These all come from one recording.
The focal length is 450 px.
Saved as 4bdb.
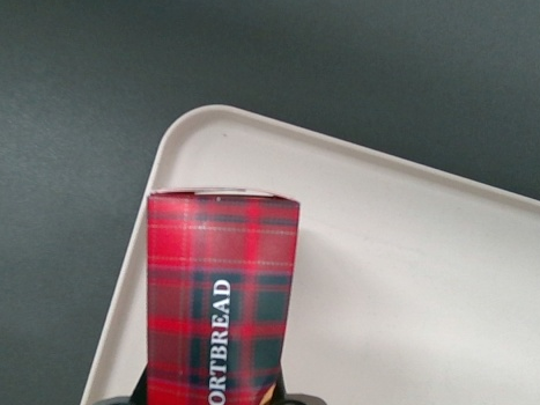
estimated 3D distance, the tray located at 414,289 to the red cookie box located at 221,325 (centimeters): 18.3
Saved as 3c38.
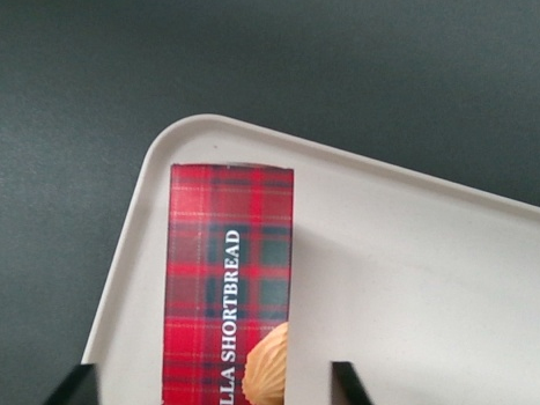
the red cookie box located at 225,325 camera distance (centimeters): 13.4
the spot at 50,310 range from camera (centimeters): 22.6
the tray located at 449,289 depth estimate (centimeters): 25.1
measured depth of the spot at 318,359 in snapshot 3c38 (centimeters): 23.6
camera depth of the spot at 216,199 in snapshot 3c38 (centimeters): 14.1
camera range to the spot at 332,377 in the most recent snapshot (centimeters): 14.0
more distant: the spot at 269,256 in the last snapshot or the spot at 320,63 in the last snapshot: spot at 320,63 in the last snapshot
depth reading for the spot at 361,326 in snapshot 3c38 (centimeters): 24.2
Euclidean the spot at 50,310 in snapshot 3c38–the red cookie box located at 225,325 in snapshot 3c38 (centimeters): 13.9
